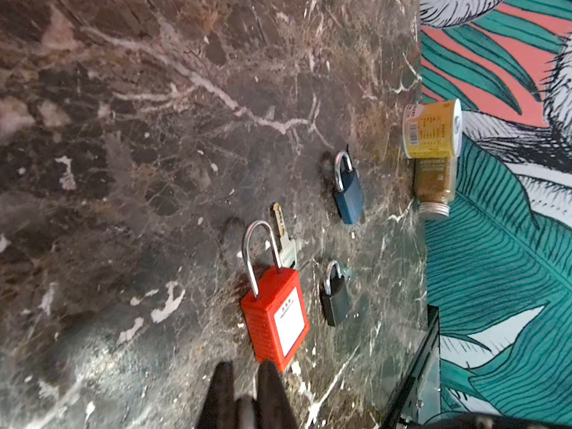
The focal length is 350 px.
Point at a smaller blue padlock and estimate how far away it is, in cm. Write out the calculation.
Position in the image: (348, 194)
Edge pixels: (339, 152), (354, 223)
Size in pixels = √((354 - 339)² + (223 - 152)²) = 73 px
Actual size ≈ 6.3 cm
Distance from the camera = focal length · actual size / size in pixels = 350 · 6.3 / 73 = 30.2 cm
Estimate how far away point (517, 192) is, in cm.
58.1
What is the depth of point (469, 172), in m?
0.620
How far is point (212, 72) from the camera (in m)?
0.191
